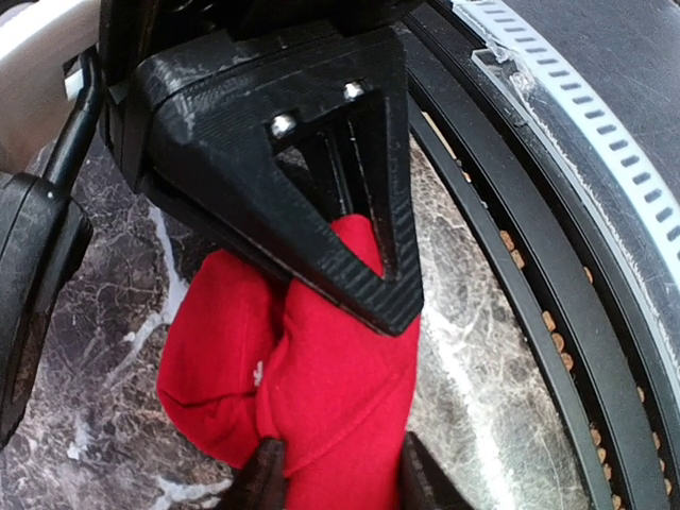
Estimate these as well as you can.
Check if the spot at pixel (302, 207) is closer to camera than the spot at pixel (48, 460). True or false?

True

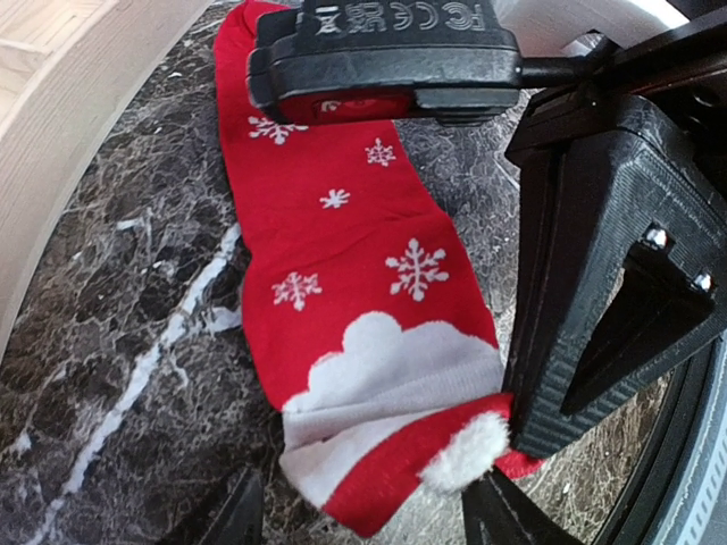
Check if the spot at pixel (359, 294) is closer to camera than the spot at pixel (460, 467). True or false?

False

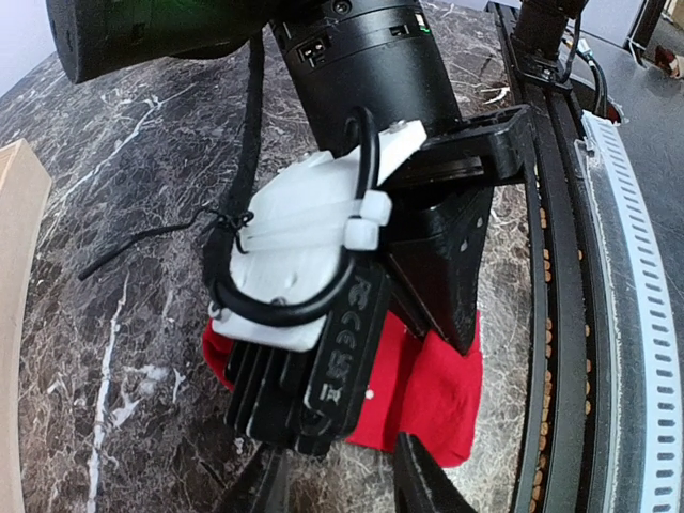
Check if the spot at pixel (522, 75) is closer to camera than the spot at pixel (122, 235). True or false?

False

